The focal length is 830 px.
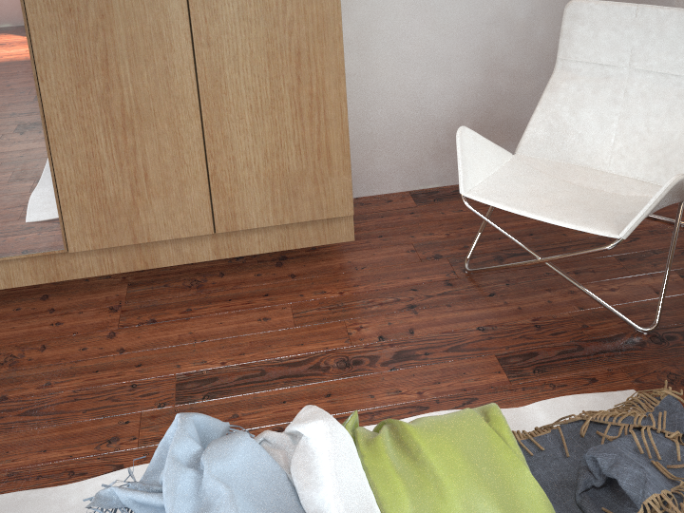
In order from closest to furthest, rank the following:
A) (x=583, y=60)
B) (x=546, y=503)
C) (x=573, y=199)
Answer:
(x=546, y=503), (x=573, y=199), (x=583, y=60)

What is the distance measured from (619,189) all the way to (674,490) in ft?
4.52

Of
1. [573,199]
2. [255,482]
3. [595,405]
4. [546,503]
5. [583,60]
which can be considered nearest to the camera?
[546,503]

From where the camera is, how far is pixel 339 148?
255 cm

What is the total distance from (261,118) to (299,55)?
223 mm

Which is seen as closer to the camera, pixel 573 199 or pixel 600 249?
pixel 600 249

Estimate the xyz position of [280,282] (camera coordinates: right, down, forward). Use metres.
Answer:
(-0.20, 0.08, 2.79)

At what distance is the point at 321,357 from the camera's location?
2425 mm

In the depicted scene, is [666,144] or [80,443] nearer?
[80,443]

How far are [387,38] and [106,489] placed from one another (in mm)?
1956

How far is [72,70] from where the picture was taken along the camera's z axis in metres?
2.30

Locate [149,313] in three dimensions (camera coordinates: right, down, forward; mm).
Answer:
(-597, 168, 2679)

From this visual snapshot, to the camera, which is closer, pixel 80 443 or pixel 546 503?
pixel 546 503

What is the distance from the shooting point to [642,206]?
95.6 inches

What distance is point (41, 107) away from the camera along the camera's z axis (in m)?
2.35

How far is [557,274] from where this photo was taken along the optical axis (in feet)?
8.93

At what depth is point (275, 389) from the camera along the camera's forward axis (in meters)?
2.32

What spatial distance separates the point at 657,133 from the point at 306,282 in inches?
48.1

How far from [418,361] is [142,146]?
100 centimetres

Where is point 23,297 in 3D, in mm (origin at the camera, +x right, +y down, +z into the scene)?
(-1039, 127, 2809)

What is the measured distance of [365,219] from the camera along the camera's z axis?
313 centimetres

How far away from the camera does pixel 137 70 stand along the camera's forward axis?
233cm

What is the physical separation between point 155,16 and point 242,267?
955 millimetres
